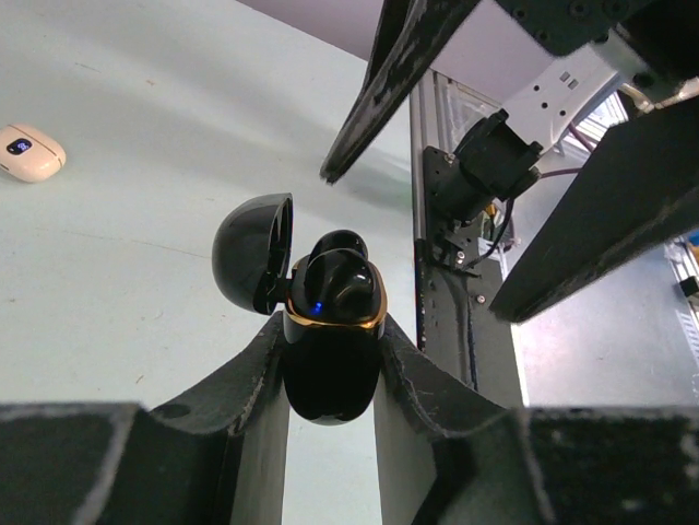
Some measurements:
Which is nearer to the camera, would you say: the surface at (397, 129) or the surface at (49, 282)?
surface at (49, 282)
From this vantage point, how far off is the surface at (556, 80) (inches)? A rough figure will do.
17
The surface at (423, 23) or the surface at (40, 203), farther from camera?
surface at (40, 203)
